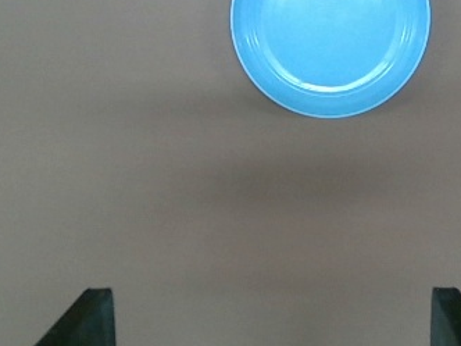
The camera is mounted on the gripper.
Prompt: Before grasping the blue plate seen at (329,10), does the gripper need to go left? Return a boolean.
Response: false

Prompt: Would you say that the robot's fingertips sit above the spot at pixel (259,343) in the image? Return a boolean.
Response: true

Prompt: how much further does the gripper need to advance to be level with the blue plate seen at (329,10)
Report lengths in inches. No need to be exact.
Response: 15

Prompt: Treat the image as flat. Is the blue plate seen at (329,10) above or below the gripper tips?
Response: above

